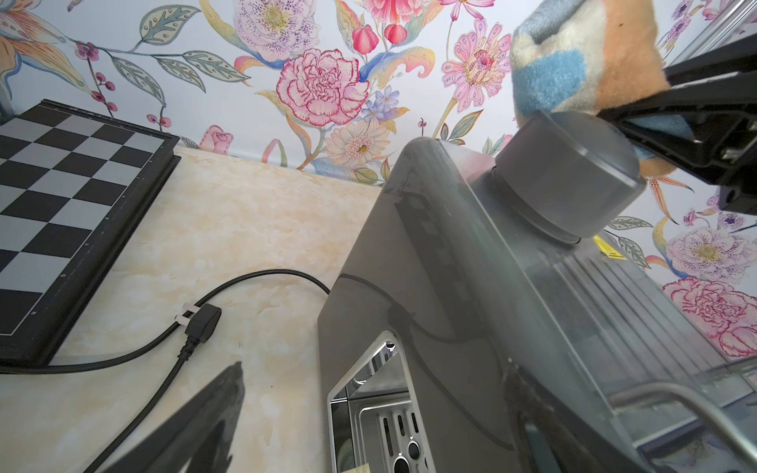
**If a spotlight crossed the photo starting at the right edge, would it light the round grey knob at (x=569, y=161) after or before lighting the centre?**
Before.

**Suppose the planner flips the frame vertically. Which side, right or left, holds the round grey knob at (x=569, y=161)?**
Right.

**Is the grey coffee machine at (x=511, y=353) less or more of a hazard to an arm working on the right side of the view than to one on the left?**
More.

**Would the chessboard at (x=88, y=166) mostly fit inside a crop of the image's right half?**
No.

